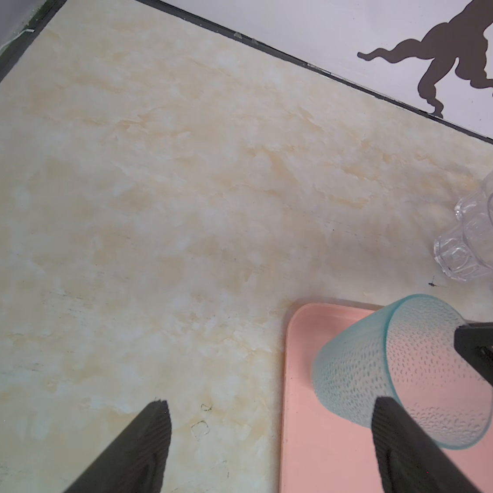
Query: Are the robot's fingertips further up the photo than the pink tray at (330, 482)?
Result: yes
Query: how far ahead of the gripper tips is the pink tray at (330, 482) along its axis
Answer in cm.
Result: 8.1
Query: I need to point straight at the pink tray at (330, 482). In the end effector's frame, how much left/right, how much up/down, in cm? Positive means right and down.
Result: 5.5, 19.5
